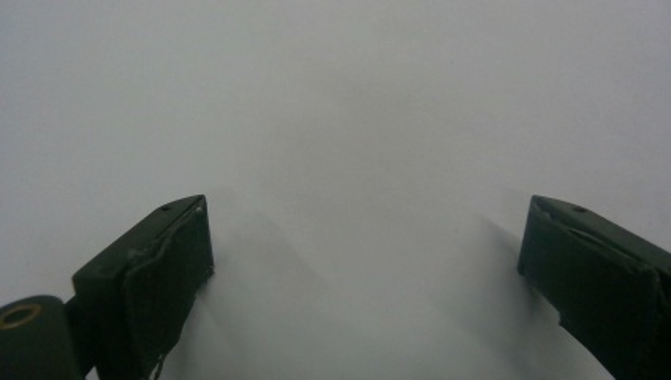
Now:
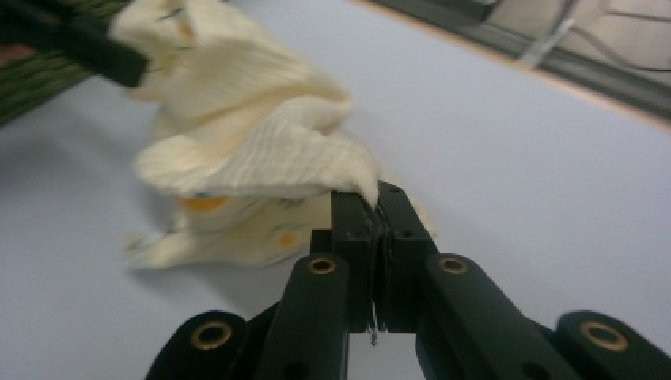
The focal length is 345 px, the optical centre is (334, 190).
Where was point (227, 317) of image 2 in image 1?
on the gripper
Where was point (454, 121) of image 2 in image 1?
out of view
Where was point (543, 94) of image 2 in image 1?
out of view
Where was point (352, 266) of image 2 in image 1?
on the gripper
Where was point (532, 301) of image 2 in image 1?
out of view
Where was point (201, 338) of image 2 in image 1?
on the gripper
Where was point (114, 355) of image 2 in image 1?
[219, 71]
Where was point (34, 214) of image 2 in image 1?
out of view
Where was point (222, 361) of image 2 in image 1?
on the gripper
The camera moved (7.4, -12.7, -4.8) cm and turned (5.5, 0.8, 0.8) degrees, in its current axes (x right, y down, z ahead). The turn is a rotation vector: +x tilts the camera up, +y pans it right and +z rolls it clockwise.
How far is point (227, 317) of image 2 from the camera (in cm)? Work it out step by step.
Same point in image 1: it moves with the camera, so can't triangulate
Depth by eye: about 6.2 cm
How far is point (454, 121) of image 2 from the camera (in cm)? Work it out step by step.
Same point in image 1: out of view, so can't triangulate
Depth by eye: about 28.6 cm
